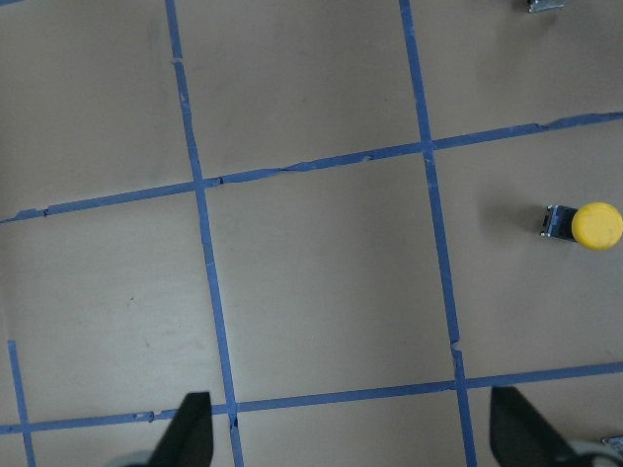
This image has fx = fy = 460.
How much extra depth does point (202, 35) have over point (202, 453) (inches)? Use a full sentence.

The camera's distance to point (202, 35) is greater than its distance to point (202, 453) by 13.6 inches.

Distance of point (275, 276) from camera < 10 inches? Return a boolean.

False

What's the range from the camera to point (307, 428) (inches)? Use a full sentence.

As far as I can tell, point (307, 428) is 18.9 inches from the camera.

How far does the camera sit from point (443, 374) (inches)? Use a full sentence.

In this image, the depth of point (443, 374) is roughly 18.2 inches.

